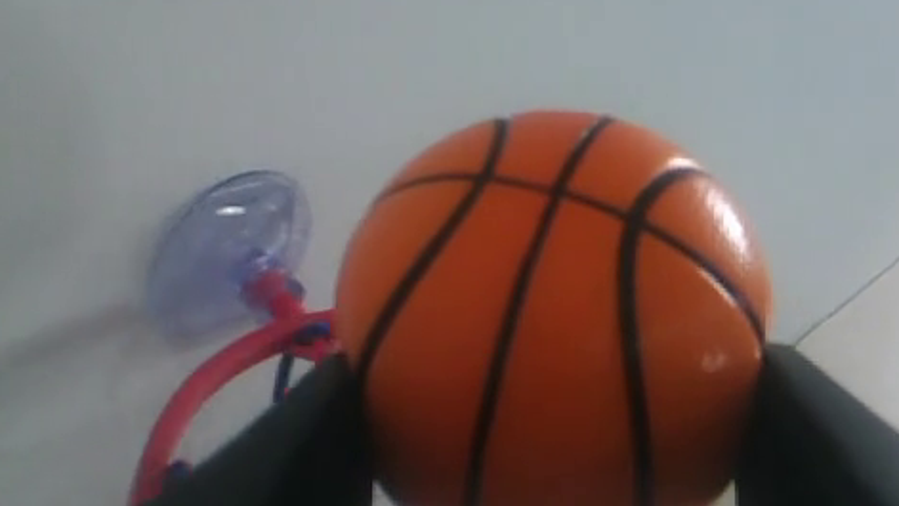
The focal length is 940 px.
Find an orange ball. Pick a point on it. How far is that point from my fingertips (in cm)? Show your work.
Where the fingertips would meet: pixel (568, 458), depth ≈ 12.0 cm
Orange ball: pixel (552, 308), depth ≈ 10.2 cm
Forward = object depth − fingertip depth = 10.2 − 12.0 = -1.8 cm
Right of the fingertips ≈ -0.2 cm
Down from the fingertips ≈ -2.1 cm
Straight-line distance = √(forward² + right² + down²) = √((-1.8)² + (-0.2)² + (-2.1)²) = 2.8 cm
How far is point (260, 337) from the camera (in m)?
0.181
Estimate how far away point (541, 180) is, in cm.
10.8
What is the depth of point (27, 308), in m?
0.167
